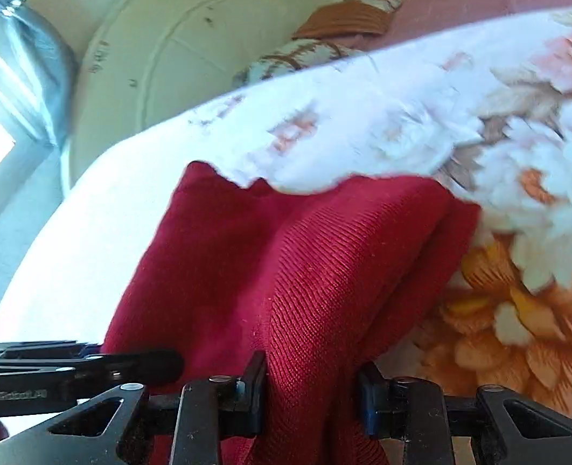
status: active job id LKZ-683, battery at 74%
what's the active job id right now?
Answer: it's LKZ-683
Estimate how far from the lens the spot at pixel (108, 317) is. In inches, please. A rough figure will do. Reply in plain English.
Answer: Maybe 14 in.
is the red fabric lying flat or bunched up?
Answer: bunched
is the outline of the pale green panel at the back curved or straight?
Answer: curved
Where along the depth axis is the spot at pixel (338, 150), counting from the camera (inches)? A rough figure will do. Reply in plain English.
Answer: Looks like 12 in.
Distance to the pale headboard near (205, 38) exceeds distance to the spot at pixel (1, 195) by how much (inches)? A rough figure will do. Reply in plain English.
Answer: I'd say 17 in.
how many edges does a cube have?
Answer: twelve edges
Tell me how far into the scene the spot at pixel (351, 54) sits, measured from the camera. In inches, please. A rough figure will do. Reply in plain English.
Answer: I'd say 51 in.
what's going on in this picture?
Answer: a black gripper is holding a bunched-up piece of red fabric over a white surface with a floral pattern.
